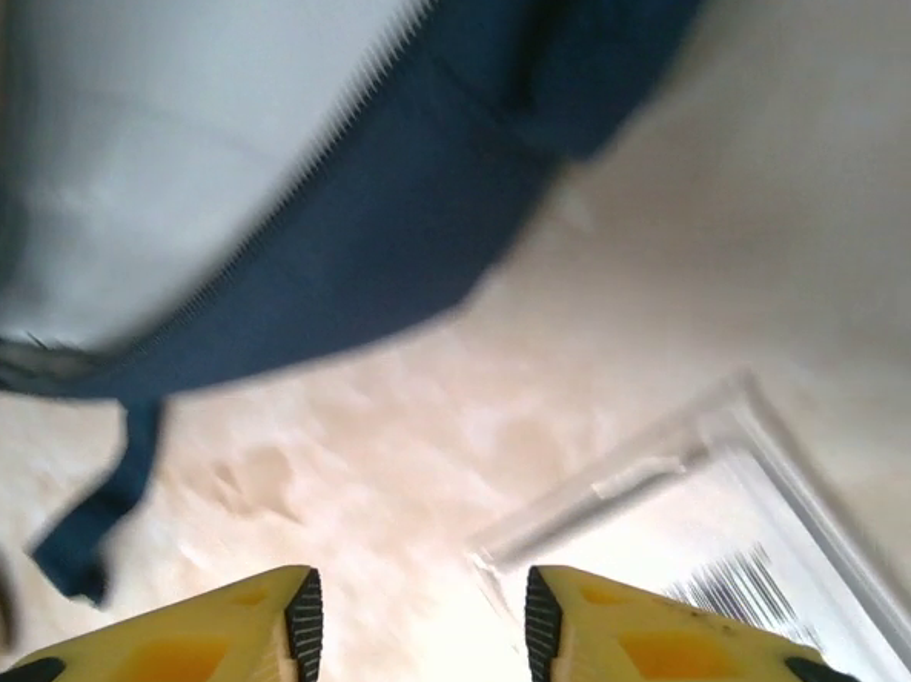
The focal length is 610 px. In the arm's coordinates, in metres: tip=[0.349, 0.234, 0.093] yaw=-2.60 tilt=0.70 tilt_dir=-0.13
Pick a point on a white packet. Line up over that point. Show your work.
White packet: pixel (728, 515)
Where the gripper would land: (585, 493)
Gap right in the image ≈ 0.034 m
Gap up in the image ≈ -0.001 m
Image right, in the arm's axes = (cos(yaw), sin(yaw)) = (cos(-2.60), sin(-2.60)) = (-0.857, -0.516)
Image up, in the arm's axes = (-sin(yaw), cos(yaw)) = (0.516, -0.857)
Move = gap right × image right + gap up × image up = 0.034 × (-0.857, -0.516) + (-0.001) × (0.516, -0.857) = (-0.030, -0.017) m
Target = tip + move = (0.349, 0.234) + (-0.030, -0.017) = (0.319, 0.217) m
Distance to move = √((-0.030)² + (-0.017)²) = 0.034 m
Lined up before the move (within 0.02 m)? 0.034 ≥ 0.02, so no
